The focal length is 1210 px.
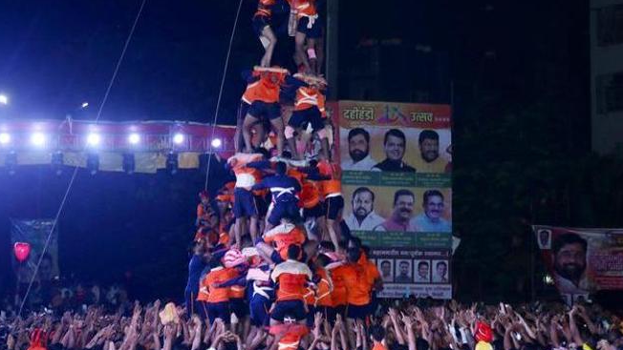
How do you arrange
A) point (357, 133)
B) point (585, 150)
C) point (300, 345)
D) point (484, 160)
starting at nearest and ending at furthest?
point (300, 345) < point (357, 133) < point (484, 160) < point (585, 150)

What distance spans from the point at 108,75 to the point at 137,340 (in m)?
17.0

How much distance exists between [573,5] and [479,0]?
2.78 meters

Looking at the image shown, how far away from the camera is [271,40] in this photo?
17.0m

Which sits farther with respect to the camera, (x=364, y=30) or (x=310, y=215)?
(x=364, y=30)

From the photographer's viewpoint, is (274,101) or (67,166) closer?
(274,101)

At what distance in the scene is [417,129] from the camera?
79.1 ft

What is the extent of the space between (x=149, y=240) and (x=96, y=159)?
5.98 meters

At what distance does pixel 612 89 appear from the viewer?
110 ft

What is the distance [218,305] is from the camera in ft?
53.1

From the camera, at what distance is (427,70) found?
32460 mm

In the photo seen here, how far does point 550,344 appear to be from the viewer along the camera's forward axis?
12.8m

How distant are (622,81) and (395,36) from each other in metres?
6.33

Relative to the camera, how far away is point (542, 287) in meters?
28.0

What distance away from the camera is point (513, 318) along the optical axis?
591 inches

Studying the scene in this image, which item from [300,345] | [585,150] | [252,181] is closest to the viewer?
[300,345]

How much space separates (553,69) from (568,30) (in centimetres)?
129

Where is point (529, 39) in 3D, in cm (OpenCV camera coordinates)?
(617, -383, 3427)

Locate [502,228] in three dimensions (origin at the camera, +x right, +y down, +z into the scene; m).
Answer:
(4.30, 1.21, 27.41)

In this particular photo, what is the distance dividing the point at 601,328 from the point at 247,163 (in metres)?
5.09

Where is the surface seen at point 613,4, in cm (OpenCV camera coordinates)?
(832, -471, 3342)

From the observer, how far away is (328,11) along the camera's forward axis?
72.9ft

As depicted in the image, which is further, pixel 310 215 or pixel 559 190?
pixel 559 190
